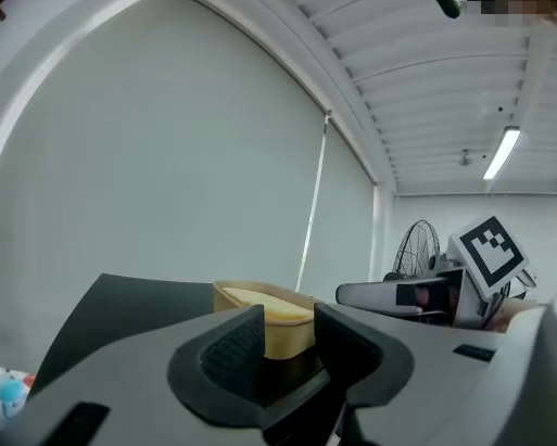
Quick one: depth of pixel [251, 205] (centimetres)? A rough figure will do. 91 cm
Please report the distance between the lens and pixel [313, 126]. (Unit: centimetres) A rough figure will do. 133 cm
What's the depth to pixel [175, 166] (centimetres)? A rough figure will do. 63 cm
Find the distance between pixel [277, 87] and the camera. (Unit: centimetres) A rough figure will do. 102 cm
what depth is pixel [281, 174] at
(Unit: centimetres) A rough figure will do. 107 cm
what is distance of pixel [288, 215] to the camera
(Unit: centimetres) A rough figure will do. 111 cm
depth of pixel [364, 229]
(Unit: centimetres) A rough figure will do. 221 cm
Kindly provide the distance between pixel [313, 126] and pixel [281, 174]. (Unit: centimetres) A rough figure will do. 67 cm
